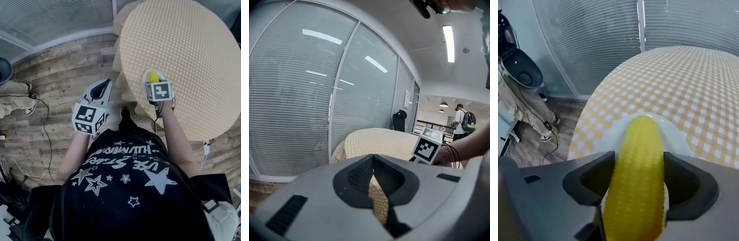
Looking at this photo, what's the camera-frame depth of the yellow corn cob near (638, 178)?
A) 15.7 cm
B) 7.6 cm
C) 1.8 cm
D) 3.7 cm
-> B) 7.6 cm
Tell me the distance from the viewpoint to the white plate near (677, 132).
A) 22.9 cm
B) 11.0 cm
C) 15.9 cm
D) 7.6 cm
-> B) 11.0 cm
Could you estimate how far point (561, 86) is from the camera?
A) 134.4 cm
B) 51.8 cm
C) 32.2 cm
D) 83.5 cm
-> A) 134.4 cm
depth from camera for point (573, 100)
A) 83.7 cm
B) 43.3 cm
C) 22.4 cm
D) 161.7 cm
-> D) 161.7 cm
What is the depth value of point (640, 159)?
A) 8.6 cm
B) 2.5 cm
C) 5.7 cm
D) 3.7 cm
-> A) 8.6 cm
